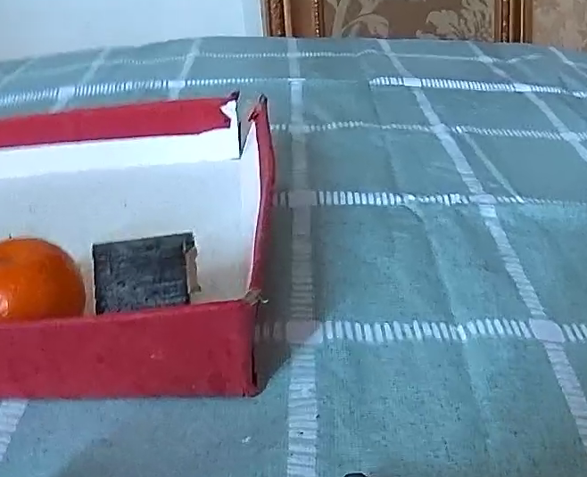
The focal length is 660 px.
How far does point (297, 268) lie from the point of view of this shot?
Roughly 266mm
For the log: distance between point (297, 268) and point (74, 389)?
Roughly 105mm
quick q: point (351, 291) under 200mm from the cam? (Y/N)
N
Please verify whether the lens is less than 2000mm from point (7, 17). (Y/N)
Y
